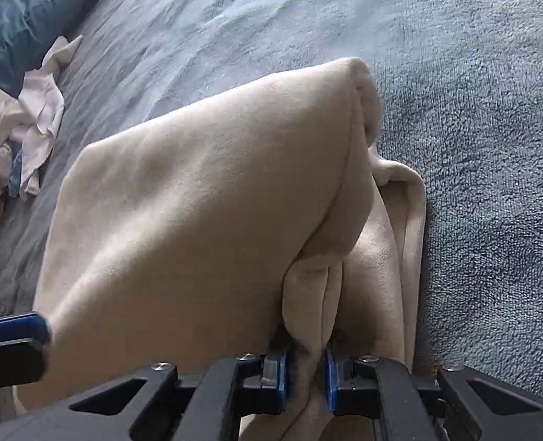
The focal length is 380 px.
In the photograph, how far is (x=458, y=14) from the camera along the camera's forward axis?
0.21 meters

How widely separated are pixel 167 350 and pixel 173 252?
0.04m

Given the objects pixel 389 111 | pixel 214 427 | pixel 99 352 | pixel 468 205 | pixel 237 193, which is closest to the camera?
pixel 214 427

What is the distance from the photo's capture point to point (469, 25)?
0.20m

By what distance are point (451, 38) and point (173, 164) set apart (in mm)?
191

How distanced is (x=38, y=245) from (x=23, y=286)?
62mm

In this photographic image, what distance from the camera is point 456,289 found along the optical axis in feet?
0.51

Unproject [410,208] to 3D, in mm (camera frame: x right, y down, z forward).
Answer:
(65, -6, 176)

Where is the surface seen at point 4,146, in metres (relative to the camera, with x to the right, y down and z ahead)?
(-0.566, -0.163, 0.674)

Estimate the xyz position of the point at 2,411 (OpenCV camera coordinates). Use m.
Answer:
(-0.376, 0.247, 0.391)

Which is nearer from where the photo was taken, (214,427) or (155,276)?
(214,427)

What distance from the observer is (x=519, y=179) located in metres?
0.16

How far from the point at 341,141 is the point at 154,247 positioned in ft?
0.22

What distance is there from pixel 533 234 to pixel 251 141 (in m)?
0.13

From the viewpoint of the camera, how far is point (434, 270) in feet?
0.54

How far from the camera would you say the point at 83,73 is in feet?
2.22

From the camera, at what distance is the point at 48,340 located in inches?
5.85

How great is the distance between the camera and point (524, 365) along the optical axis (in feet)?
0.41

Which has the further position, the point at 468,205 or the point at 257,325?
the point at 468,205

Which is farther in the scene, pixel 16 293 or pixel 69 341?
pixel 16 293

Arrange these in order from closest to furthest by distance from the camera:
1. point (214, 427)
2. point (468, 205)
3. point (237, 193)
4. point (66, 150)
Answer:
point (214, 427) < point (237, 193) < point (468, 205) < point (66, 150)

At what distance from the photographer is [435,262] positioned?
0.17 metres

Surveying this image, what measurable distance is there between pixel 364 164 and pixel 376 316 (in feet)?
0.18
